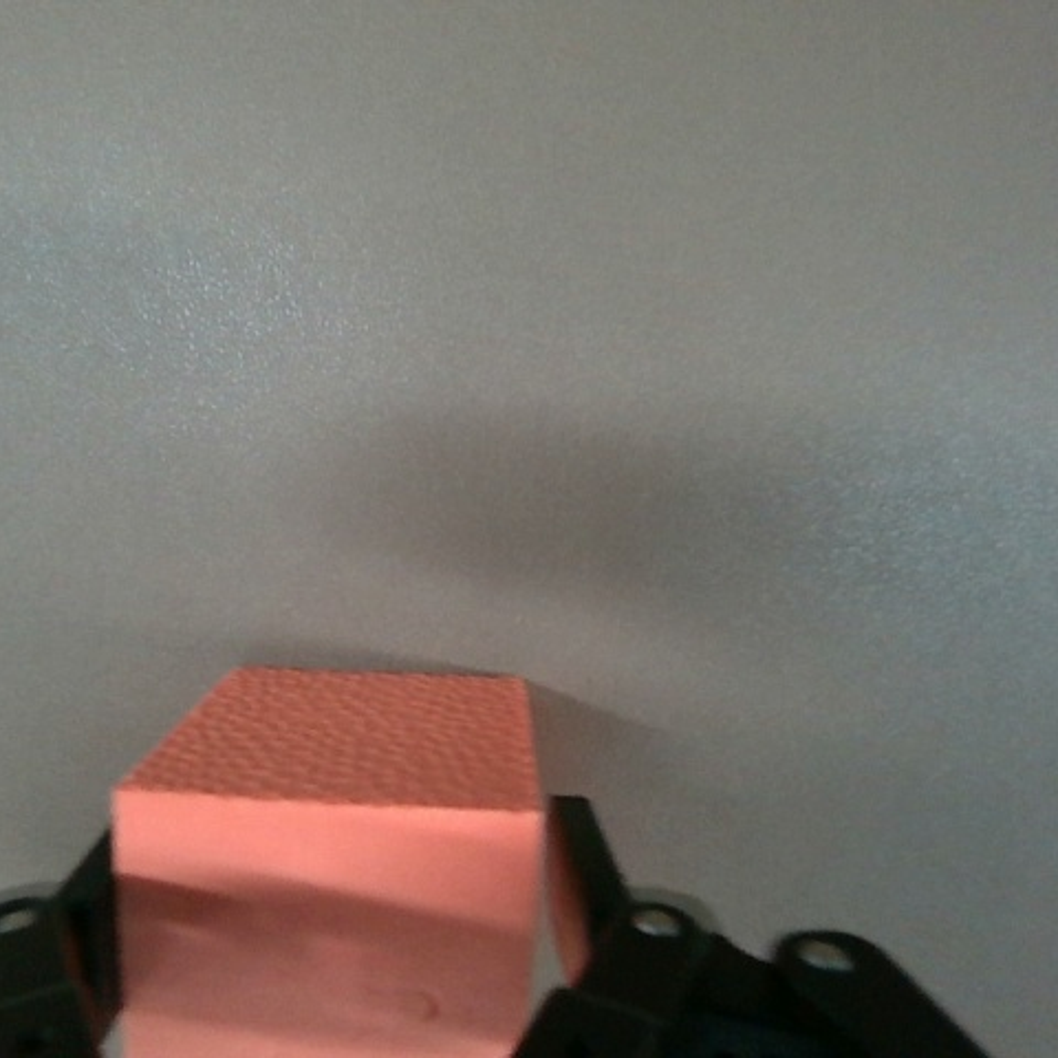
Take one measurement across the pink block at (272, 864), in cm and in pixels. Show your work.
Real size ≈ 6.0 cm
Edges: (115, 864), (538, 864)
Size in the image = 538 − 115 = 423 px
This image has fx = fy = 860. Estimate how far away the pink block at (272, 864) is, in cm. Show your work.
Distance = focal length × real size / size in the image = 860 × 6.0 / 423 = 12.2 cm
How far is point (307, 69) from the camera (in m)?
0.160
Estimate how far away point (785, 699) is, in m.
0.169
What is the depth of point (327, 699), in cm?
15.8
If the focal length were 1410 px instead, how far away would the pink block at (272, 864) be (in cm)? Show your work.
Distance = focal length × real size / size in the image = 1410 × 6.0 / 423 = 20.0 cm
